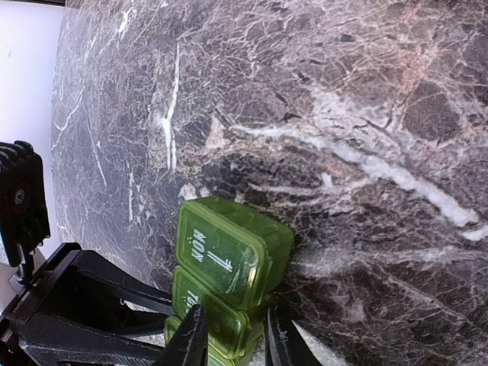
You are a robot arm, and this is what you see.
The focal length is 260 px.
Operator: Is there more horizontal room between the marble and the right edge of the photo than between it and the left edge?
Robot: no
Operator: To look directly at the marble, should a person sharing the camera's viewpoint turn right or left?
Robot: right
